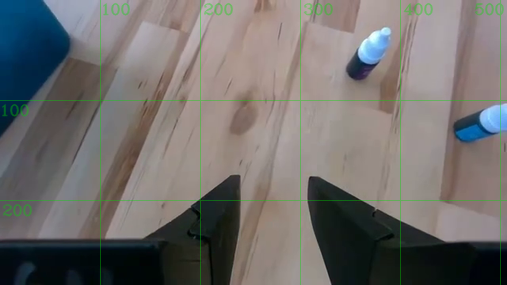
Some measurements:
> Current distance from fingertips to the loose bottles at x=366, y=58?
0.129 meters
